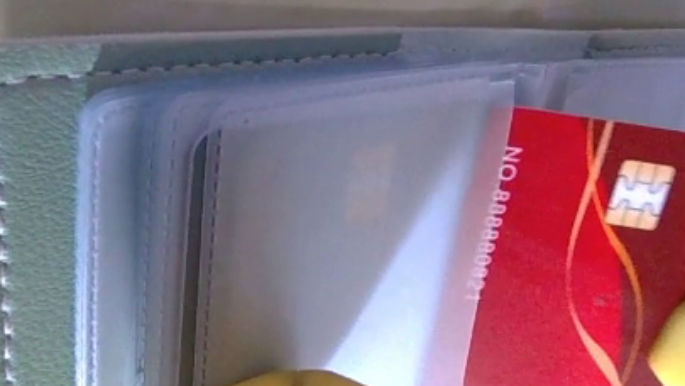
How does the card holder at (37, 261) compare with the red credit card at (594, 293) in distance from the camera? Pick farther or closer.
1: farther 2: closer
2

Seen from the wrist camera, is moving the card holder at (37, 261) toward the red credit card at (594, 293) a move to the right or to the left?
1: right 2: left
1

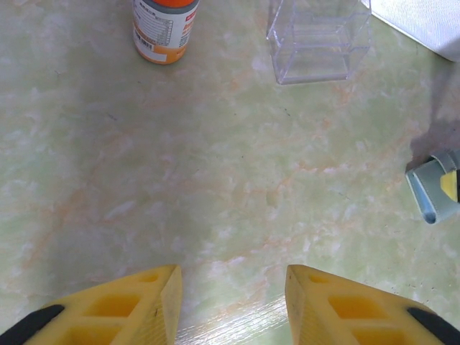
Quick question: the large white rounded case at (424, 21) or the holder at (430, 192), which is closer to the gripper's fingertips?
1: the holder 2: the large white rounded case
1

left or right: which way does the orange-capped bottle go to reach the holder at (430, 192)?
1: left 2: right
2

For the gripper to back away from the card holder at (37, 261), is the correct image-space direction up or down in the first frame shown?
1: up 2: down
2

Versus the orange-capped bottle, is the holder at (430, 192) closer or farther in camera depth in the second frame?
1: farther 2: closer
1

